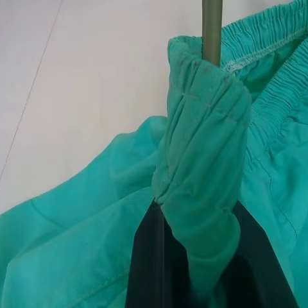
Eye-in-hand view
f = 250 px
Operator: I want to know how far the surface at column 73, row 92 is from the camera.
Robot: 0.291 m
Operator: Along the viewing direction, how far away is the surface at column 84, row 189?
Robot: 0.184 m
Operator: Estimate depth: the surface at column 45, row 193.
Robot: 0.199 m
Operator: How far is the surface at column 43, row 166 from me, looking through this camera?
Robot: 0.246 m
